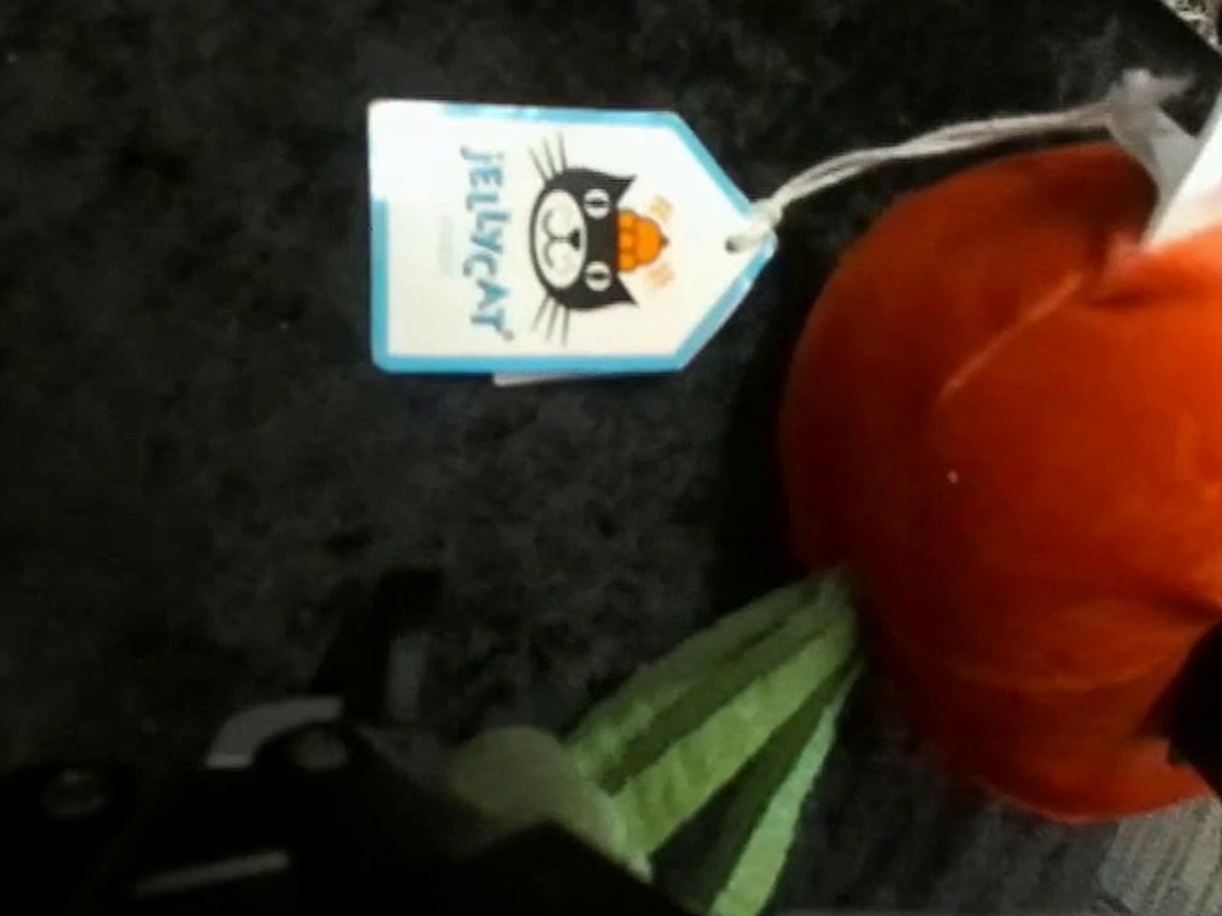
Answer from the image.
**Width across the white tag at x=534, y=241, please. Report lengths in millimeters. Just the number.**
35

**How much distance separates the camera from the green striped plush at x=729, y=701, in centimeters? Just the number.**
17.9

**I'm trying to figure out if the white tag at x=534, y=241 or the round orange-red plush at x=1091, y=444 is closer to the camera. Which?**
round orange-red plush

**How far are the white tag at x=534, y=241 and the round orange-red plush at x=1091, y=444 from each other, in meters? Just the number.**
0.072

